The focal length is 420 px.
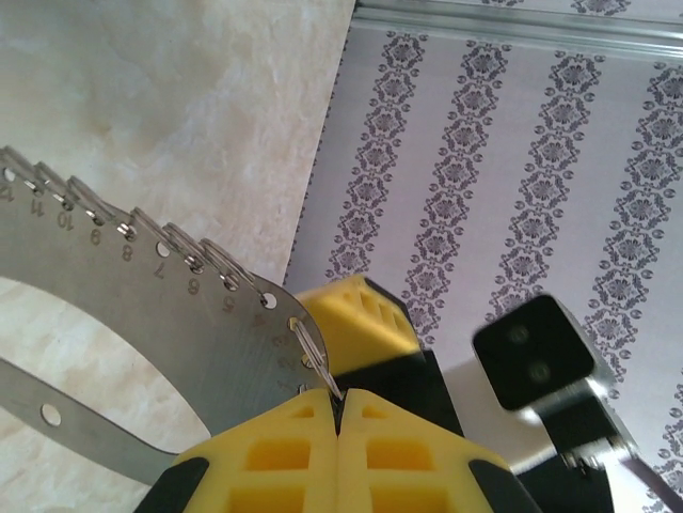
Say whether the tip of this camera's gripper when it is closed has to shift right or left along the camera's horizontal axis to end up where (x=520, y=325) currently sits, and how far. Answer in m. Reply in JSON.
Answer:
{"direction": "right", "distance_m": 0.080}

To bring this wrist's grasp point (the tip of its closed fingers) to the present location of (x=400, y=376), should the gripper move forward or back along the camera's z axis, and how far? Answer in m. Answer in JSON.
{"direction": "forward", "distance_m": 0.095}

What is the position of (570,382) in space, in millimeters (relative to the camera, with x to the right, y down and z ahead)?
(92, 47, 161)

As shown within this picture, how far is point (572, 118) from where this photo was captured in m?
0.630

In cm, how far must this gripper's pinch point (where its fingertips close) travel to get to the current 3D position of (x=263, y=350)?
2.6

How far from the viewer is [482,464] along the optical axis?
2.46 inches

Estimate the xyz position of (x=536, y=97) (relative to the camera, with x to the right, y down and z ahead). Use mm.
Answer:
(313, -251, 644)

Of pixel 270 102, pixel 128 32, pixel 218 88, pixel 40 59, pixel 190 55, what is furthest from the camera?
pixel 270 102

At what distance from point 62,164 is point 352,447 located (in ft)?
0.840

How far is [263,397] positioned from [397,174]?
623mm

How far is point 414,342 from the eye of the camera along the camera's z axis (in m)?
0.177

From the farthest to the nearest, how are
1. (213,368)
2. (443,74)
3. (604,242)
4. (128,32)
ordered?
(443,74), (604,242), (128,32), (213,368)

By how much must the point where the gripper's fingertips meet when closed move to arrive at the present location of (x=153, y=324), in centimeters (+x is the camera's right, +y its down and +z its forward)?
(-4.9, -1.7, 1.8)

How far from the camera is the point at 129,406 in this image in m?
0.359

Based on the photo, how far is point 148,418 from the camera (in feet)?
1.285

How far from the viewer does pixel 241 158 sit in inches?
17.13

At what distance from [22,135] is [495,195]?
1.981 feet

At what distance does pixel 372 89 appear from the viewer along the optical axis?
71.1 centimetres

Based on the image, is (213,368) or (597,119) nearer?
(213,368)

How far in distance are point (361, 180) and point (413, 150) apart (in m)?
0.098

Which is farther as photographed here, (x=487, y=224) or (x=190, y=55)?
(x=487, y=224)

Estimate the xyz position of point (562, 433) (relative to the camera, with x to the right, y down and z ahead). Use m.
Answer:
(0.090, 0.068, 0.164)

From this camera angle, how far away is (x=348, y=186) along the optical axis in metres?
0.715

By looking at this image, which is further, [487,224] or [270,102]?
[487,224]

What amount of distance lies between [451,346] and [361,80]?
468 mm

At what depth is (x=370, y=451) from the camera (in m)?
0.071

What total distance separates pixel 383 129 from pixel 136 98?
0.485 m
